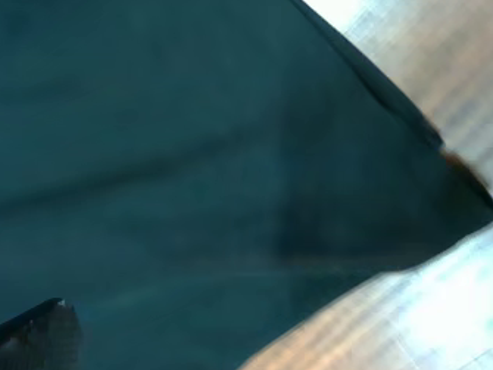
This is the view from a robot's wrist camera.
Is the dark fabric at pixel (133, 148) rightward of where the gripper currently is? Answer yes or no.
No.
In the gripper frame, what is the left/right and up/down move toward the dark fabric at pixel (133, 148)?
Left by 8.3 cm, down by 2.5 cm.
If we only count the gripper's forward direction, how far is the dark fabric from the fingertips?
About 14.1 cm.
